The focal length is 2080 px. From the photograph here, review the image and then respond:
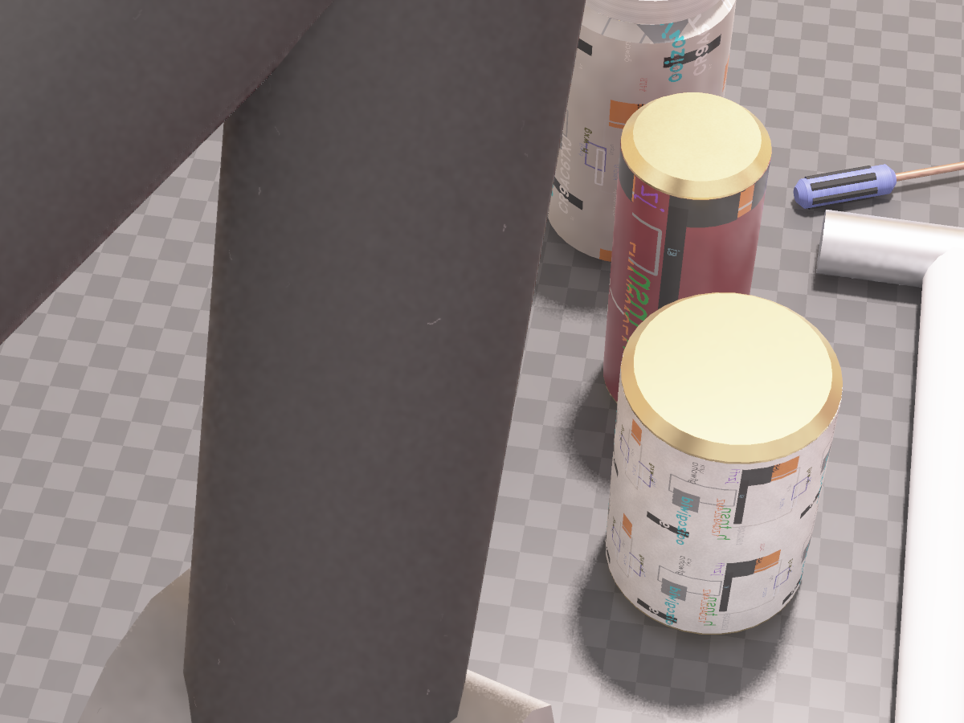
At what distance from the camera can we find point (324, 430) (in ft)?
1.459

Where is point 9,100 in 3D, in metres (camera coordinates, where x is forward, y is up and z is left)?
(0.373, 0.047, 0.085)

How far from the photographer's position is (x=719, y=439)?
2.201 feet

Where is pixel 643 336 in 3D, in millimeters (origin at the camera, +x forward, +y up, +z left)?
(699, 8, -54)

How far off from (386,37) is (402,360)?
0.074 metres

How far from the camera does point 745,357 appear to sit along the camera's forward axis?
69.3cm

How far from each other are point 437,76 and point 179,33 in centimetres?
5.2

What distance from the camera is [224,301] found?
450 mm

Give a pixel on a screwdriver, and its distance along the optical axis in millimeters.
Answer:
(857, 184), 886 millimeters

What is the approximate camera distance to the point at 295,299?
43.0 centimetres

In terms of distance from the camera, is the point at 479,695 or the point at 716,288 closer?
the point at 479,695

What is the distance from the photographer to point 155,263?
2.853 ft

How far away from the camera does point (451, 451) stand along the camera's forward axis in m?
0.455

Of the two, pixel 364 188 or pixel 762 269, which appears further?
pixel 762 269

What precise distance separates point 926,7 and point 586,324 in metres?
0.260

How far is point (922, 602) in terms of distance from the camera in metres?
0.734

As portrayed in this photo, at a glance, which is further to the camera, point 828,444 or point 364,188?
point 828,444

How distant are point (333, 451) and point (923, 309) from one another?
0.441m
